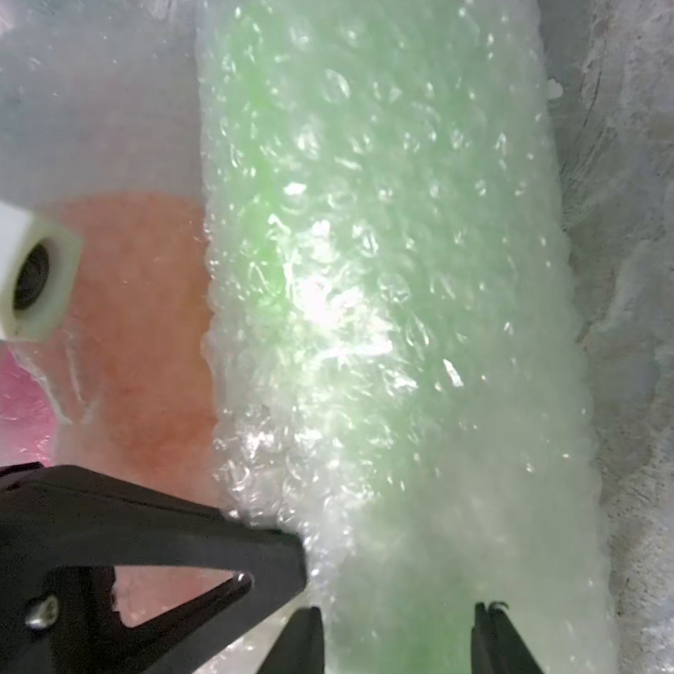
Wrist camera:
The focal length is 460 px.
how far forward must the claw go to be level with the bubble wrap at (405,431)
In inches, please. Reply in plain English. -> Roughly 1.0 in ahead of the tips.
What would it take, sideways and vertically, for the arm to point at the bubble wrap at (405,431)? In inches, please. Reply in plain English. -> Go 0.2 in to the right and 1.2 in up.
